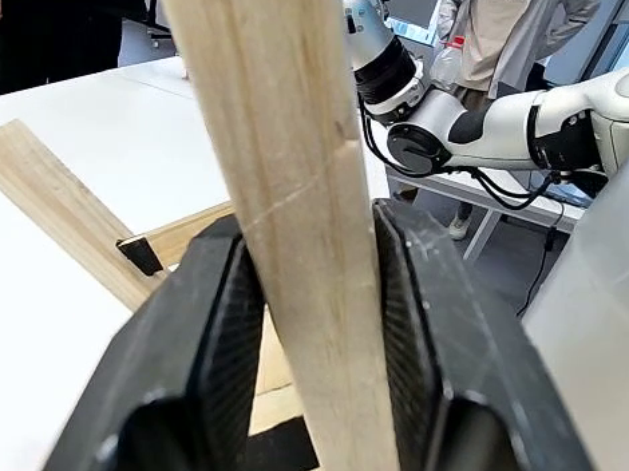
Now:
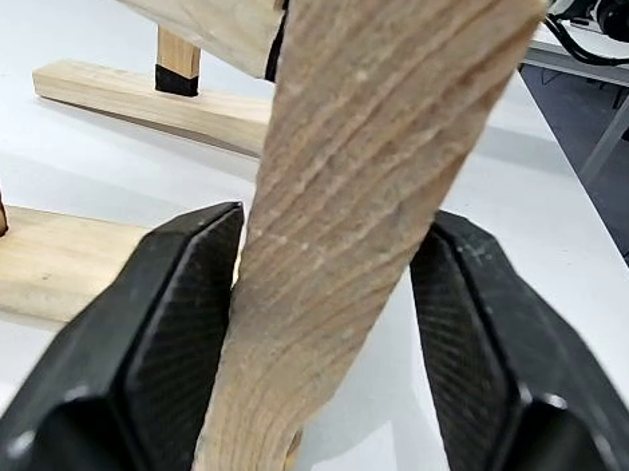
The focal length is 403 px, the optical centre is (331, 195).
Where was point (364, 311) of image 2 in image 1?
moved
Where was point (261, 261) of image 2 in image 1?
moved
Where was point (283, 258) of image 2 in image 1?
moved
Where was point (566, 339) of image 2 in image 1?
on the gripper
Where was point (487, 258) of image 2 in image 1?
on the gripper
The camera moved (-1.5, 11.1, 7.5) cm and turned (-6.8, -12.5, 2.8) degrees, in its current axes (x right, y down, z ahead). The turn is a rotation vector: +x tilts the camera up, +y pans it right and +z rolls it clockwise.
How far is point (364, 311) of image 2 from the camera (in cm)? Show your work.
Same point in image 1: it moved, so can't triangulate
Depth by eye ≈ 8.1 cm
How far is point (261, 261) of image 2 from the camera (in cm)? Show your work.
Same point in image 1: it moved, so can't triangulate
Depth by eye ≈ 7.9 cm
